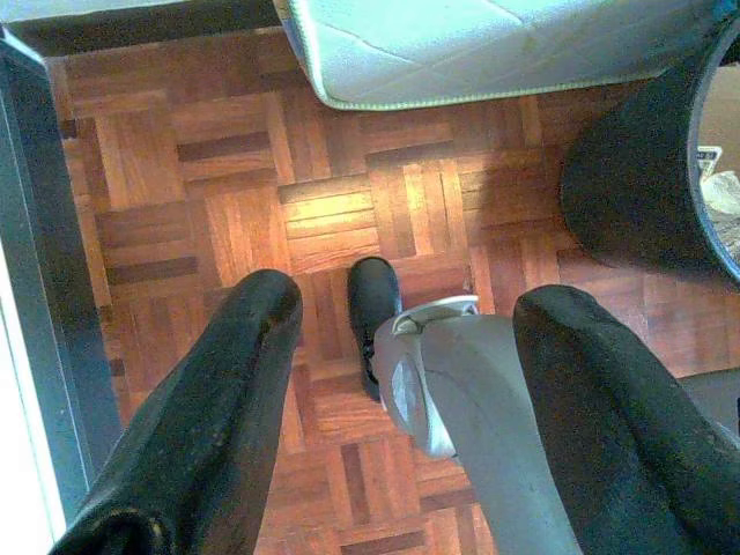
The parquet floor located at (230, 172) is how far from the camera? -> Somewhere near 630 mm.
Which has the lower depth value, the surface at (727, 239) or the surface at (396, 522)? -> Pretty sure it's the surface at (727, 239).
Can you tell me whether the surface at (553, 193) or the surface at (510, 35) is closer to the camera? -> The surface at (510, 35), I think.
